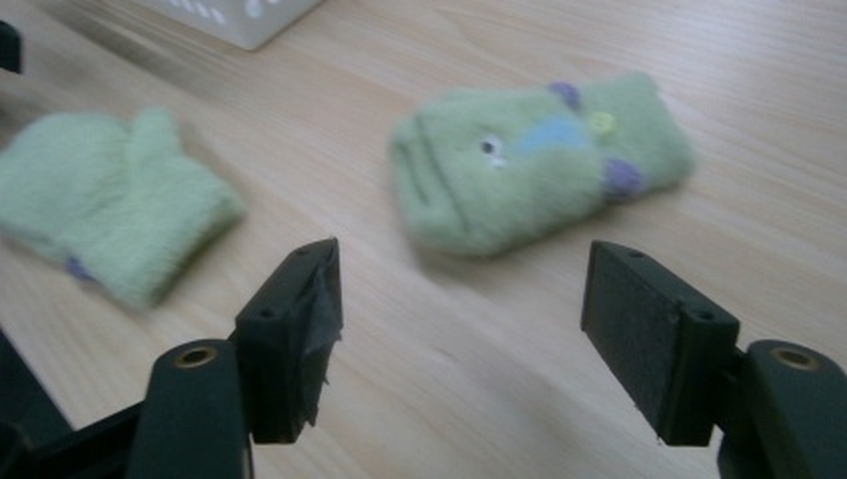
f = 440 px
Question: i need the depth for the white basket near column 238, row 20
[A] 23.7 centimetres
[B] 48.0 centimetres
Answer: A

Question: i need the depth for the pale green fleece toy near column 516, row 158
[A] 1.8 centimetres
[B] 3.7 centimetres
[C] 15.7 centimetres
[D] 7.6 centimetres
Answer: C

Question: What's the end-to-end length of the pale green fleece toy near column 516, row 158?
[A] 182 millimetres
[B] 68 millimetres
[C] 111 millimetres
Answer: C

